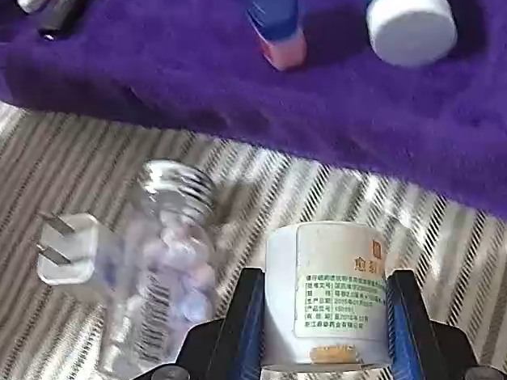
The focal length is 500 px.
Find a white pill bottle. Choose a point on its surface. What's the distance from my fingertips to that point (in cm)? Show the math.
Where the fingertips would meet: at (331, 294), depth ≈ 12.9 cm
White pill bottle: at (327, 294), depth ≈ 9.9 cm
Ahead = object depth - fingertip depth = 9.9 - 12.9 = -3.0 cm
Right of the fingertips ≈ -0.1 cm
Down from the fingertips ≈ -0.8 cm
Distance = √(ahead² + right² + down²) = √((-3.0)² + (-0.1)² + (-0.8)²) = 3.1 cm
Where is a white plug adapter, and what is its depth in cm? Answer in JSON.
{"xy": [66, 249], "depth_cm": 16.7}
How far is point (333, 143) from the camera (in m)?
0.18
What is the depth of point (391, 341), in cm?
9.9
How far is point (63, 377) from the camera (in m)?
0.17
